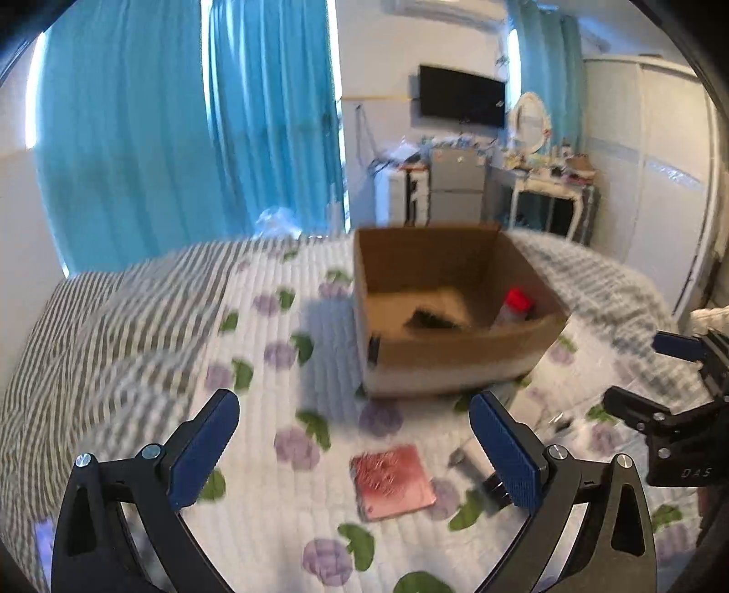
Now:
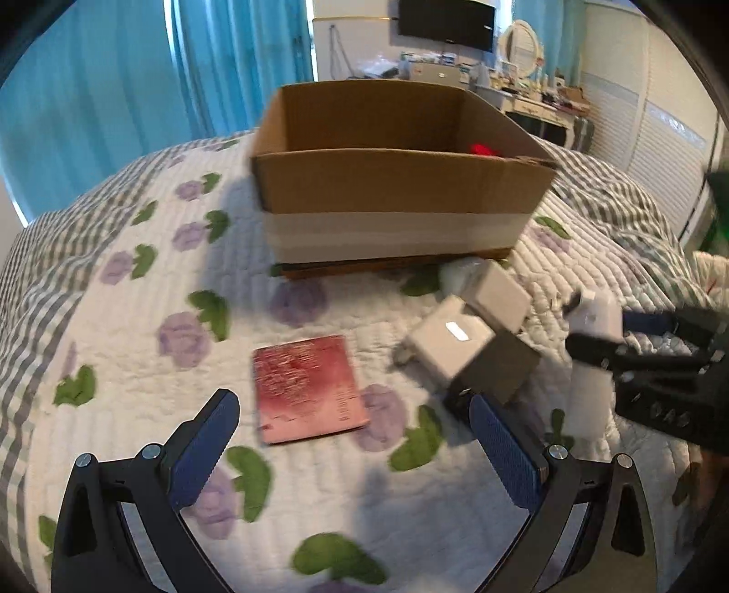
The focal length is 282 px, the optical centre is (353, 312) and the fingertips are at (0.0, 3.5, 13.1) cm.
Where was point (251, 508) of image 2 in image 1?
[362, 562]
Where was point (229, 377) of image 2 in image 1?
[336, 476]
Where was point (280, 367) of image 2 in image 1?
[374, 468]
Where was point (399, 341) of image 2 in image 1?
[453, 448]
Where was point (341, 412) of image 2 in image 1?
[417, 497]
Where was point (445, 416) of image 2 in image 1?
[484, 496]
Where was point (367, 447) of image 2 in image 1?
[435, 518]
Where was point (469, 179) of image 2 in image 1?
[509, 344]
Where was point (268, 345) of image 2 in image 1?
[362, 452]
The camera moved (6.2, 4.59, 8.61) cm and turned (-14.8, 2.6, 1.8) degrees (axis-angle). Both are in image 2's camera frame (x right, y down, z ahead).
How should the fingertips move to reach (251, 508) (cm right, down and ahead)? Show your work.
Match in image 1: (362, 562)
Lens distortion: too large to triangulate
Estimated depth ≈ 12.5 cm
Right of the camera ≈ -5.8 cm
Down from the camera ≈ 11.3 cm
From the fingertips = (right, down, depth) - fingertips = (-5.8, 11.3, 12.5) - (0.0, 3.5, 13.1) = (-5.8, 7.8, -0.6) cm
Is that point where the fingertips would close? no
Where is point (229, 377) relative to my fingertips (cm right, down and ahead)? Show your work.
Match in image 1: (336, 476)
Lens distortion: too large to triangulate
Estimated depth ≈ 17.8 cm
Right of the camera ≈ -8.5 cm
Down from the camera ≈ 4.5 cm
From the fingertips = (right, down, depth) - fingertips = (-8.5, 4.5, 17.8) - (0.0, 3.5, 13.1) = (-8.5, 1.0, 4.7) cm
Is that point where the fingertips would close? no
